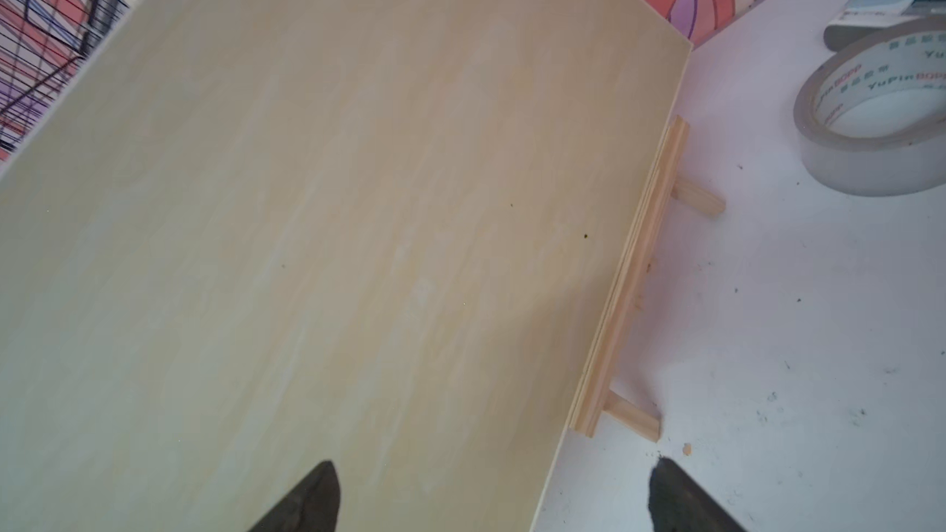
With a tolerance of 5 centimetres, is the gripper pointed at the large board at <313, 212>?
No.

The wooden strip at <659, 190> or the tape roll at <904, 110>: which one is nearer the fingertips?
The wooden strip.

How far does the hand have to reach forward to get level with the large board at <313, 212>?
Approximately 12 centimetres.

